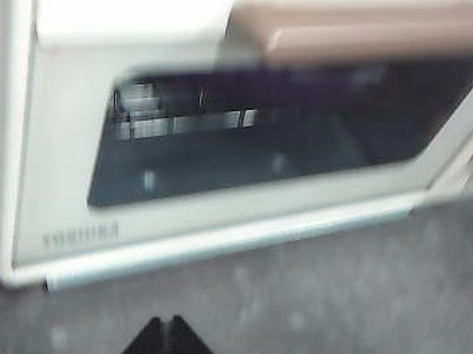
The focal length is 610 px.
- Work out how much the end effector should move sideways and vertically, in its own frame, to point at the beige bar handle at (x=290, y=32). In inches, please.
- 1.7 in right / 1.8 in up
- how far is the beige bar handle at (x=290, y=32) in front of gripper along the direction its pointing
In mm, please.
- 121 mm
